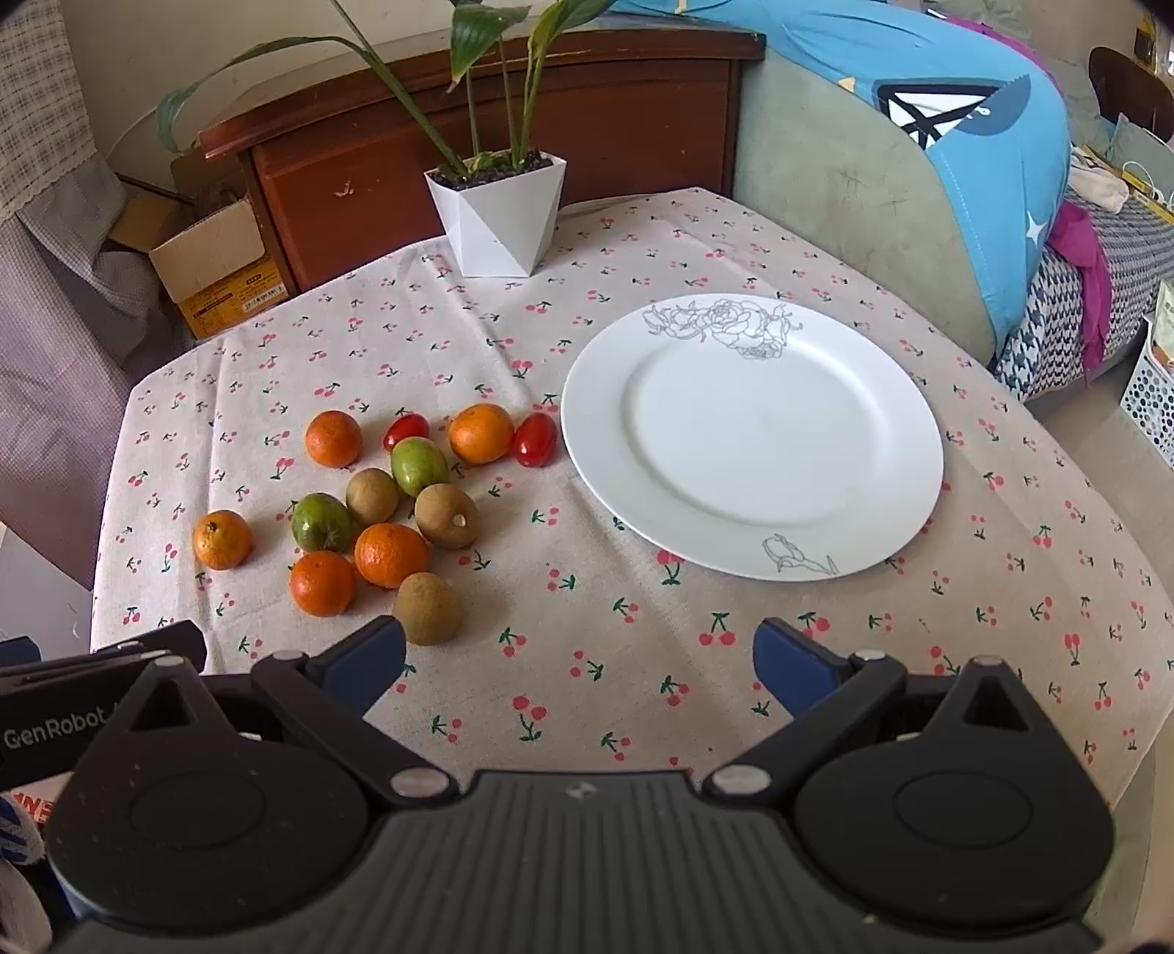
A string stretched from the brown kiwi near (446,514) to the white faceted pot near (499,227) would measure 23.5 cm.
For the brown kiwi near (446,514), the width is 2.8 cm.
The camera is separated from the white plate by 27.5 cm.
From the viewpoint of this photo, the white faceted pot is 35.6 cm away.
